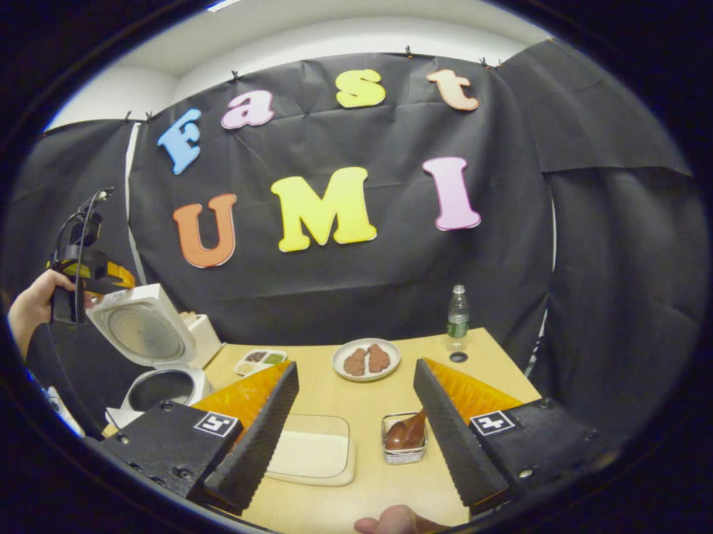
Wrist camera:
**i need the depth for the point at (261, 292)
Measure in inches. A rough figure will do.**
Around 33 inches.

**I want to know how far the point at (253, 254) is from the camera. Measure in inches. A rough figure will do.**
Around 33 inches.

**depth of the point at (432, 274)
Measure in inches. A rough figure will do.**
Around 32 inches.

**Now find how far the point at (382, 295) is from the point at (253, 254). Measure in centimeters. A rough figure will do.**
Around 50 centimeters.

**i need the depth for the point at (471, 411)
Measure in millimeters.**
Around 76 millimeters.

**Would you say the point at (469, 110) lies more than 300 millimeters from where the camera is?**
Yes.

